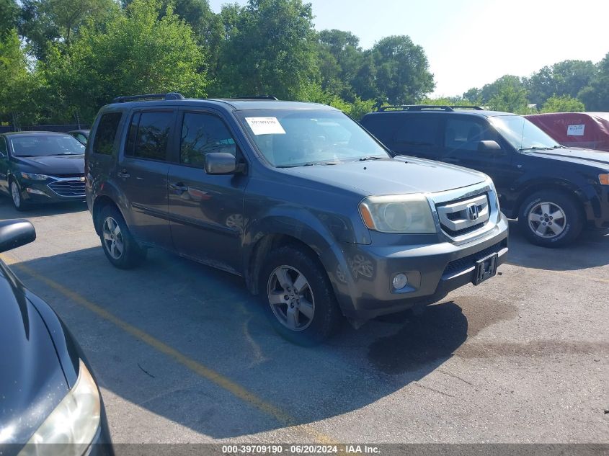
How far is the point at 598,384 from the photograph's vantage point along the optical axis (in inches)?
138

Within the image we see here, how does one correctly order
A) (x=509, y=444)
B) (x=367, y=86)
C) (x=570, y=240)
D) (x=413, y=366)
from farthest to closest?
(x=367, y=86)
(x=570, y=240)
(x=413, y=366)
(x=509, y=444)

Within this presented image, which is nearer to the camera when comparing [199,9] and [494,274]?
[494,274]

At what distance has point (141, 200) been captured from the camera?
5535 mm

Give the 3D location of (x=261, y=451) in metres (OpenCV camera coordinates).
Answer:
(-0.23, 1.23, 2.88)

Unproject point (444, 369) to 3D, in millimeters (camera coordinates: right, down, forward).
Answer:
(996, 1012, 3729)

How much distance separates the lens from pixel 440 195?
3912 mm

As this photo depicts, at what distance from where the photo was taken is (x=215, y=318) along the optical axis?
15.5 ft

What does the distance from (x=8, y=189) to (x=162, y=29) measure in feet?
35.5

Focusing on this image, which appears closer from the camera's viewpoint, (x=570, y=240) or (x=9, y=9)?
(x=570, y=240)

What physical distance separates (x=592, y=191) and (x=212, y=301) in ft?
16.5

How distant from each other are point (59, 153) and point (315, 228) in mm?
9646

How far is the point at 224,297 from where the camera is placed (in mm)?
5223

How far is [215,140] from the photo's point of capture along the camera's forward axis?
477cm

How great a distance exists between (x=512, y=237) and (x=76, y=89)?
17.0 m

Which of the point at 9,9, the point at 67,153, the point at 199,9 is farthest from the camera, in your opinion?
the point at 199,9

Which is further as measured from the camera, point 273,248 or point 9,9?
point 9,9

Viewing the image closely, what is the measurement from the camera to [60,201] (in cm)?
1037

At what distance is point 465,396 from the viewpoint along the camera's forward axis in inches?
133

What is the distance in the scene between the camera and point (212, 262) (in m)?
4.86

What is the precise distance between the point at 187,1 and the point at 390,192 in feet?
151

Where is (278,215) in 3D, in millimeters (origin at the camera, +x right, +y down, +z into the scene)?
(-200, -95, 4039)

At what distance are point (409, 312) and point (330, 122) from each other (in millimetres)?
2002
